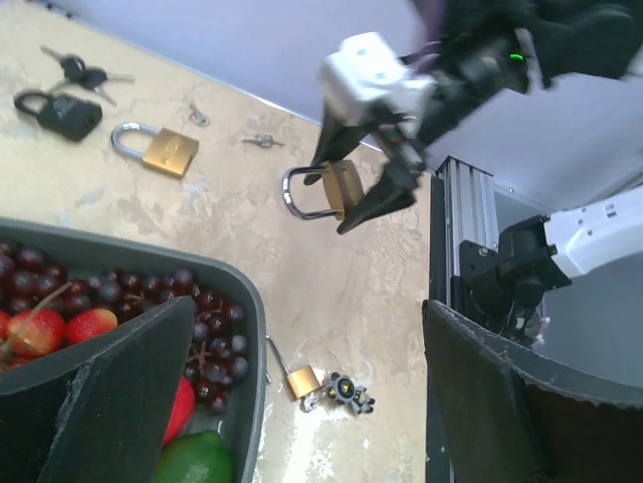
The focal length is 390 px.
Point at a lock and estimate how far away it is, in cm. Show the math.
Location: (171, 151)
Endpoints: (113, 131), (191, 160)
Size in the image = sqrt((191 - 113)**2 + (160 - 131)**2) = 83 px
Physical size ~ 10.4 cm
Depth = focal length * physical size / size in the image = 390 * 10.4 / 83 = 48.9 cm
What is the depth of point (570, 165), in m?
0.707
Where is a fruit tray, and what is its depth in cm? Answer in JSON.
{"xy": [87, 254], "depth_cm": 36.7}
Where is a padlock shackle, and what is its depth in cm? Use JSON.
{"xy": [306, 170], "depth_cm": 35.9}
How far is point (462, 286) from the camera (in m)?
0.570
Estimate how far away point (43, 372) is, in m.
0.073
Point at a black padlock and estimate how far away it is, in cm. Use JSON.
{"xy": [65, 115], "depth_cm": 46.0}
